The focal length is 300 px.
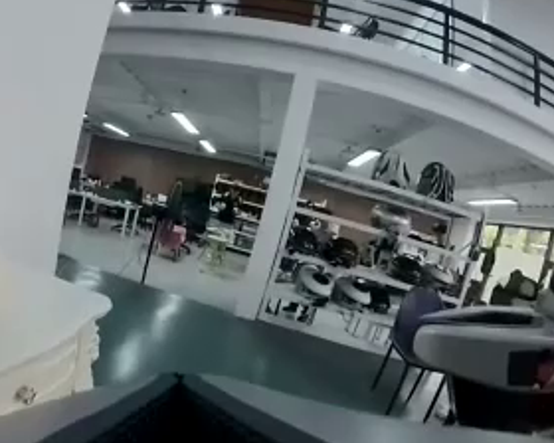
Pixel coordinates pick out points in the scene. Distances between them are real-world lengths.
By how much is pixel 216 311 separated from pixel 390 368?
5.629 feet

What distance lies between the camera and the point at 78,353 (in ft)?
1.644

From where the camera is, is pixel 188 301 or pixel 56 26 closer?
pixel 56 26

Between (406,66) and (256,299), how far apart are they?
8.548ft

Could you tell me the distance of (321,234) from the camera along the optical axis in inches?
125.18

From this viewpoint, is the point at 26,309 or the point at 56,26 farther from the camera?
the point at 56,26

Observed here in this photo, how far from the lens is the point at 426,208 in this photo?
3092mm

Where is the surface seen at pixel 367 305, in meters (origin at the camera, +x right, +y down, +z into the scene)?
(0.909, 0.809, 3.009)

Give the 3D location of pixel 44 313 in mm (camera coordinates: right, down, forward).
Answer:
(-420, 175, 423)

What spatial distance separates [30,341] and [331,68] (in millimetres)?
3060

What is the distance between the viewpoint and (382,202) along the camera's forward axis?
3123mm

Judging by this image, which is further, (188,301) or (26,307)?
(188,301)

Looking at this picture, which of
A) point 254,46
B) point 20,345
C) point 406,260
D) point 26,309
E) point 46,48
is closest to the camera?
point 20,345

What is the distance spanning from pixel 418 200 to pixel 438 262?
1.014m

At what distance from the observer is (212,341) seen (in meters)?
2.168

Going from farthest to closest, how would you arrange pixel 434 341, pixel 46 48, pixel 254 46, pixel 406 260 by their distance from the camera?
pixel 406 260, pixel 254 46, pixel 46 48, pixel 434 341

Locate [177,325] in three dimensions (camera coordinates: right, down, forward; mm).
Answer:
(-768, 847, 2225)

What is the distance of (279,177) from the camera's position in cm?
281.0

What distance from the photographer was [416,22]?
307.5cm

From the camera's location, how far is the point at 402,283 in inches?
123.09

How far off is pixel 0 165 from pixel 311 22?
320.9 centimetres

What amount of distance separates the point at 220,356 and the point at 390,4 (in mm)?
3820

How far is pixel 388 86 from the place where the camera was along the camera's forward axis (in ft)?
9.227
